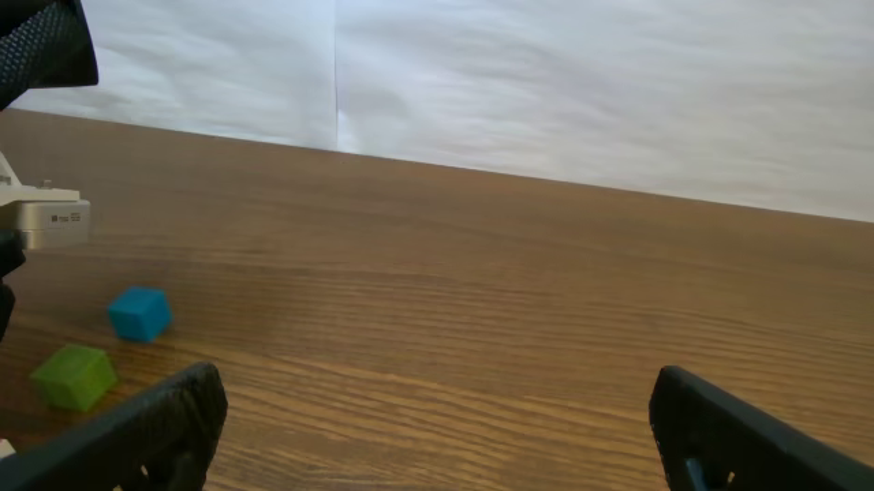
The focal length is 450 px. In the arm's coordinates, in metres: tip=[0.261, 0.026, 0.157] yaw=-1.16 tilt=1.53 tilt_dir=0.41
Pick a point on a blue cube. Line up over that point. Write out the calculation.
Blue cube: pixel (141, 315)
Where the gripper would land: below the image
Gap right in the image ≈ -0.199 m
Gap up in the image ≈ 0.171 m
Image right, in the arm's axes = (cos(yaw), sin(yaw)) = (cos(-1.16), sin(-1.16)) = (0.399, -0.917)
Image up, in the arm's axes = (-sin(yaw), cos(yaw)) = (0.917, 0.399)
Move = gap right * image right + gap up * image up = -0.199 * (0.399, -0.917) + 0.171 * (0.917, 0.399) = (0.077, 0.251) m
Goal = tip + move = (0.261, 0.026) + (0.077, 0.251) = (0.338, 0.277) m
Length of the move = sqrt(0.077^2 + 0.251^2) = 0.263 m
Already lined up (within 0.02 m)? 0.263 >= 0.02, so no
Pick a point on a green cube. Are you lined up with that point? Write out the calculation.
Green cube: pixel (74, 377)
Where the gripper would land: below the image
Gap right in the image ≈ -0.202 m
Gap up in the image ≈ 0.110 m
Image right, in the arm's axes = (cos(yaw), sin(yaw)) = (cos(-1.16), sin(-1.16)) = (0.399, -0.917)
Image up, in the arm's axes = (-sin(yaw), cos(yaw)) = (0.917, 0.399)
Move = gap right * image right + gap up * image up = -0.202 * (0.399, -0.917) + 0.110 * (0.917, 0.399) = (0.020, 0.229) m
Goal = tip + move = (0.261, 0.026) + (0.020, 0.229) = (0.281, 0.255) m
Length of the move = sqrt(0.020^2 + 0.229^2) = 0.230 m
Lined up (within 0.02 m)? 0.230 >= 0.02, so no
